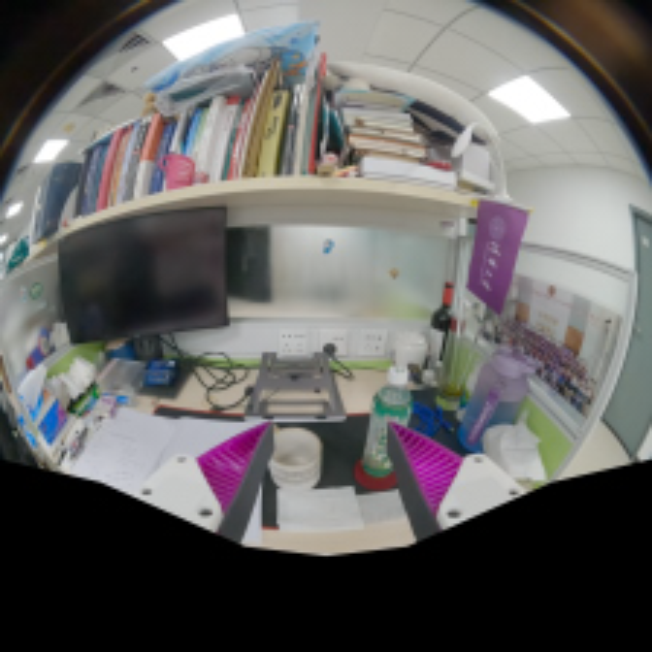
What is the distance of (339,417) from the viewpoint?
0.539 metres

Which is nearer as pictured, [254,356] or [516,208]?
[516,208]

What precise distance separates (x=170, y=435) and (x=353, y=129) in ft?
2.349

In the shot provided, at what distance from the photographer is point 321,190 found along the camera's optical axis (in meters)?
0.402

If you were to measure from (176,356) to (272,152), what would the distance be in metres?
0.644

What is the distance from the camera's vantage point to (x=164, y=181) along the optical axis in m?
0.419

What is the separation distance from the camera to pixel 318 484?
0.376m

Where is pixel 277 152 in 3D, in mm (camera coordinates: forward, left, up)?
(410, 96, 338)

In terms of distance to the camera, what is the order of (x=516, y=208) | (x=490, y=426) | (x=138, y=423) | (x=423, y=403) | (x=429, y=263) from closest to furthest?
(x=516, y=208) < (x=490, y=426) < (x=138, y=423) < (x=423, y=403) < (x=429, y=263)

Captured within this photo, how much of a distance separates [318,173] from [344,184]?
0.159 ft

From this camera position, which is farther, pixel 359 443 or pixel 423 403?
pixel 423 403

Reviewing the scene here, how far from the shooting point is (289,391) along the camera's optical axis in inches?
25.15

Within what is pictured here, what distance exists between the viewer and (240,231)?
2.072 ft

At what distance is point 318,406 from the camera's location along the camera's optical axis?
0.581m

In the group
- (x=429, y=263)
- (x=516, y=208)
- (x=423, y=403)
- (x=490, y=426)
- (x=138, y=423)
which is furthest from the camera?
(x=429, y=263)

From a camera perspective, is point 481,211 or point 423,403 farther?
point 423,403

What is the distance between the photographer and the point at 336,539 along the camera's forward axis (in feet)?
0.887

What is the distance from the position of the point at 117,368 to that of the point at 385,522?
2.515ft

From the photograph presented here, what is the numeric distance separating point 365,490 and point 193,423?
38.7cm

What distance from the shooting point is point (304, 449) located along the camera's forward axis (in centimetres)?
40.6

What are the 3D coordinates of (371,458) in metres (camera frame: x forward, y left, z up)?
(0.375, -0.073, -0.220)

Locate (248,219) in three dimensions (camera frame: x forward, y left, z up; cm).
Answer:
(61.4, 20.7, 28.0)

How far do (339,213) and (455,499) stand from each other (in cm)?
66.2
